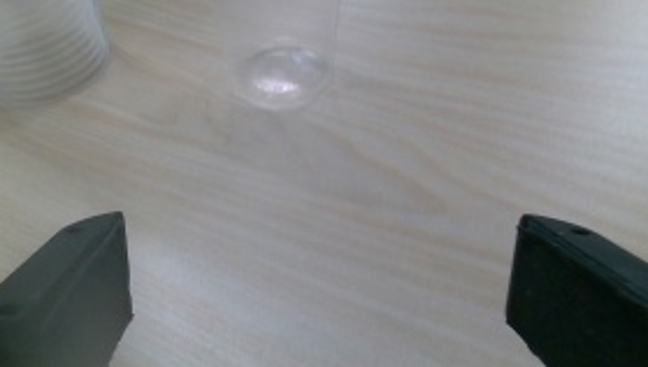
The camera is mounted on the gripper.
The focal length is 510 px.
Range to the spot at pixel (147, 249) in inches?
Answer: About 7.2 inches
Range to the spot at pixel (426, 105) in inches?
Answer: About 9.2 inches
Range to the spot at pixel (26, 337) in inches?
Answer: About 2.4 inches
